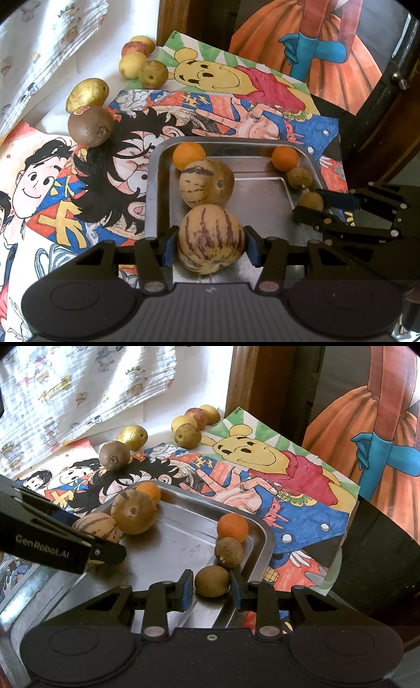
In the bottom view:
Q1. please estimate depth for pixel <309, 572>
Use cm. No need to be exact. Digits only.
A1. 18

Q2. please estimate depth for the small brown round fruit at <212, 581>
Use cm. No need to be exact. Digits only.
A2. 14

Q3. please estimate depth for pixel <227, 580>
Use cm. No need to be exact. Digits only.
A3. 14

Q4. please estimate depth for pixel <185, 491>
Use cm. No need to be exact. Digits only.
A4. 25

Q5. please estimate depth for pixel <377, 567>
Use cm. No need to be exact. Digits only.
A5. 54

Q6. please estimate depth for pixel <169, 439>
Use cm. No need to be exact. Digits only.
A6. 40

